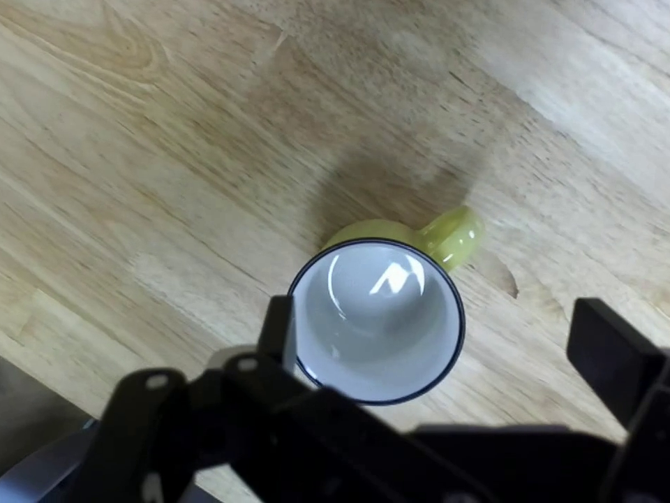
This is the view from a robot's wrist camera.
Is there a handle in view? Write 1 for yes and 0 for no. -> 1
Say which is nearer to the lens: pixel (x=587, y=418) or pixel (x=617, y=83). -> pixel (x=617, y=83)
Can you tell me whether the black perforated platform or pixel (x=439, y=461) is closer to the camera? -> no black perforated platform in view
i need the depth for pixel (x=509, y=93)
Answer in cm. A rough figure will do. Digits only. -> 32
